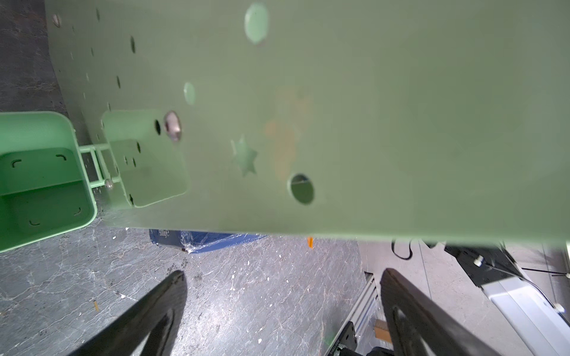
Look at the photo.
The depth of point (179, 182) is 7.5 centimeters.
The camera is separated from point (122, 51) by 8.4 centimeters.
The range from the camera to point (137, 119) is 8.9 centimeters.
Looking at point (204, 318) and point (140, 119), the one further back is point (204, 318).
Of the pair point (301, 299) and point (58, 321), the one farther out is point (301, 299).
The 3D distance between point (122, 51) and point (140, 119) comes to 2.7 centimeters.
The distance from point (179, 182) to point (58, 321) is 28.1 centimeters.
